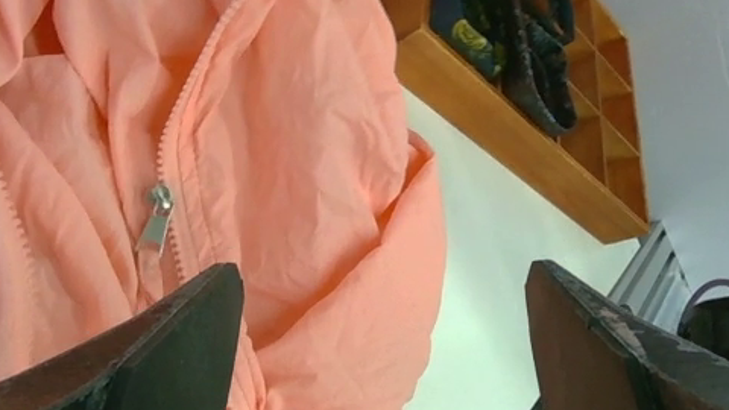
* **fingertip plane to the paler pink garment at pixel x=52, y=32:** 12.9 centimetres.
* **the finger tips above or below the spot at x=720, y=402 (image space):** Above.
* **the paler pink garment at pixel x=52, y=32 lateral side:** Left.
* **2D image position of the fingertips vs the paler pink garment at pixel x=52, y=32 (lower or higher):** Lower.
